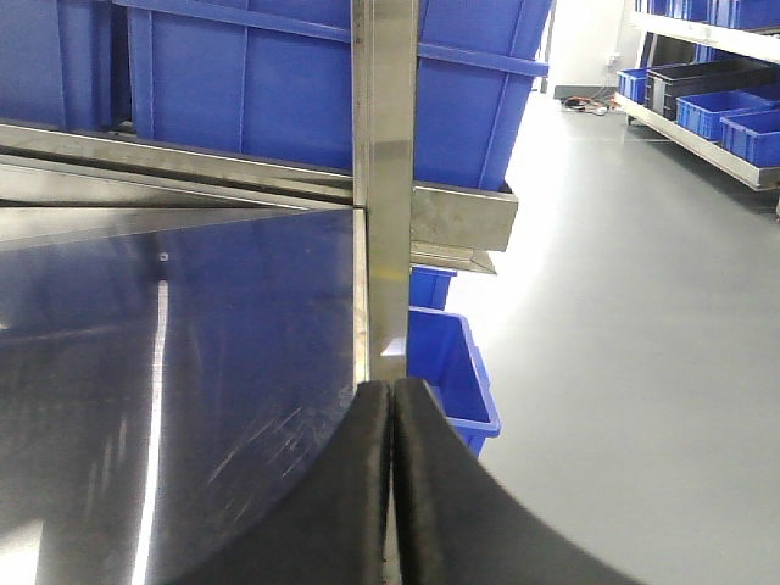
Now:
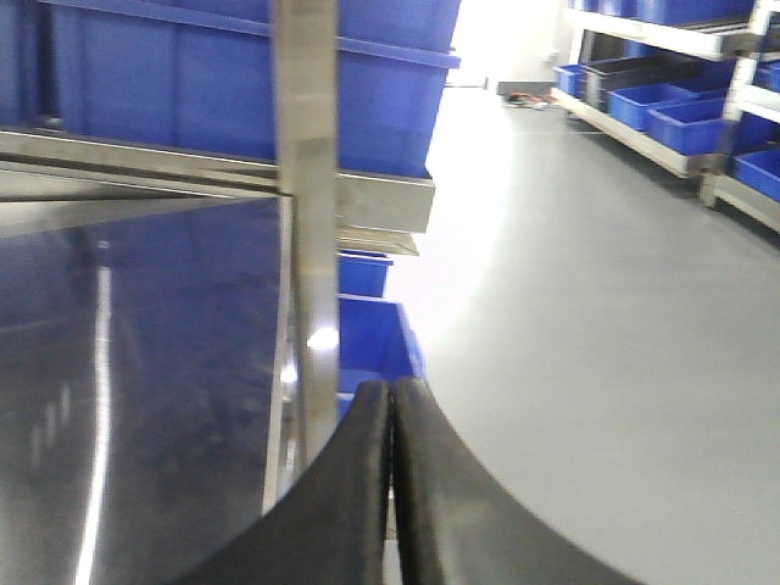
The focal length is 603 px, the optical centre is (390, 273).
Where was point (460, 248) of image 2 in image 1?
[516, 257]
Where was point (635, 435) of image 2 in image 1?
[706, 466]
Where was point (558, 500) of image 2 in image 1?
[623, 532]
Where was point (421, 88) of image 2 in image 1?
[504, 97]
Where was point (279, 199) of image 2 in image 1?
[353, 211]
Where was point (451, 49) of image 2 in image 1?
[536, 55]
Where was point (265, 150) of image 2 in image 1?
[337, 159]
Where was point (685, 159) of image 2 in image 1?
[759, 170]
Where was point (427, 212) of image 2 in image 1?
[507, 229]
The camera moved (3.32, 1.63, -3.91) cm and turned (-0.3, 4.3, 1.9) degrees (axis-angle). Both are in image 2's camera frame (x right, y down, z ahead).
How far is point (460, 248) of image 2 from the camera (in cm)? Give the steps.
Same point in image 1: (516, 257)
Lens distortion: small
Corrected for the turn = (516, 257) rotated by (0.3, -4.3, -1.9) degrees = (469, 251)
Disparity in x = 469 - 460 = 9 px, too small to triangulate
Depth by eye ≈ 249.3 cm
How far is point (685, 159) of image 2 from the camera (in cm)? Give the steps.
Same point in image 1: (759, 170)
Lens distortion: small
Corrected for the turn = (759, 170) rotated by (0.3, -4.3, -1.9) degrees = (696, 160)
Disparity in x = 696 - 685 = 11 px
Pixels from centre = 696 - 390 = 306 px
Depth = (focal length × move right - pixels from centre × move ahead) / disparity = (603 × 3.32 - 306 × (-3.91)) / 11 = (2001.96 - (-1196.46)) / 11 = 3198.42 / 11 = 290.8 cm
